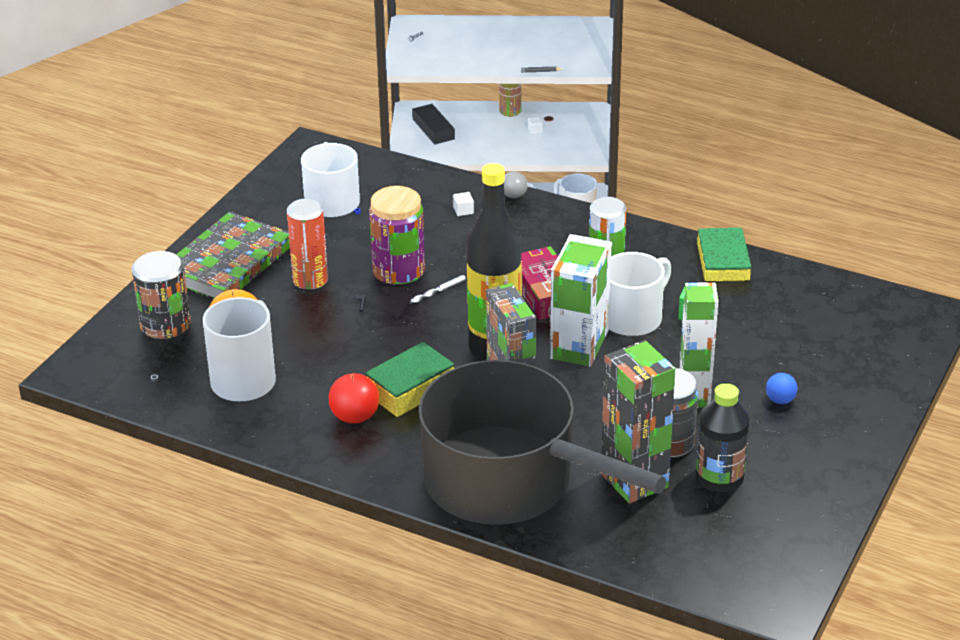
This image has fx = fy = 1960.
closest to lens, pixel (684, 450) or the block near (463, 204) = pixel (684, 450)
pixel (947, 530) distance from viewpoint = 3.8 m
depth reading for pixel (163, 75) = 5.3 m
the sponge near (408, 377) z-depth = 2.7 m
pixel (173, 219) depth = 4.7 m
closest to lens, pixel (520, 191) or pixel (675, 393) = pixel (675, 393)
